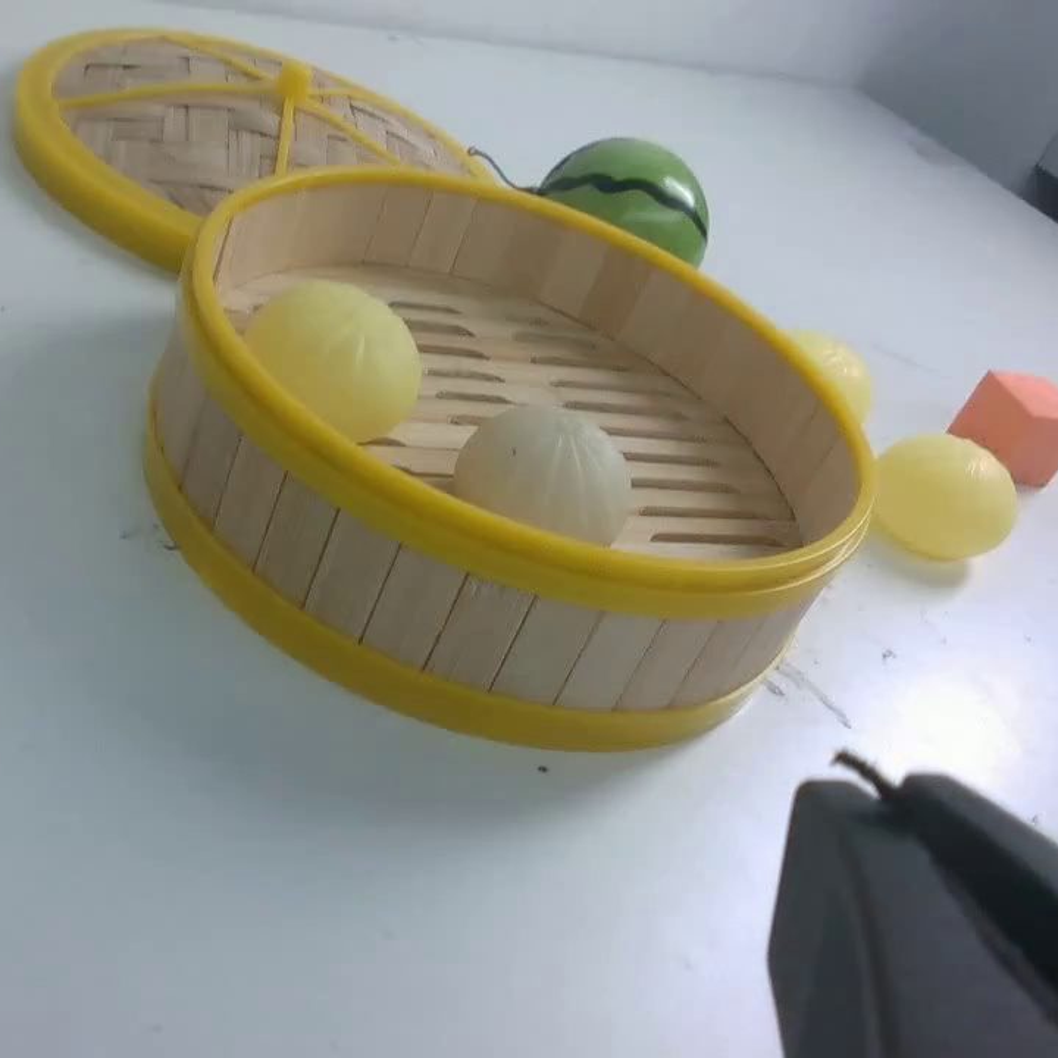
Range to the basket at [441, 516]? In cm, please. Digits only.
32.6
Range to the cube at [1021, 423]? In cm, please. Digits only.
56.9
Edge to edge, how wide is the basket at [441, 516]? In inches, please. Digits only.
7.7
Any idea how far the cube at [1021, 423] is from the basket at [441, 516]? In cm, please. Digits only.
36.0
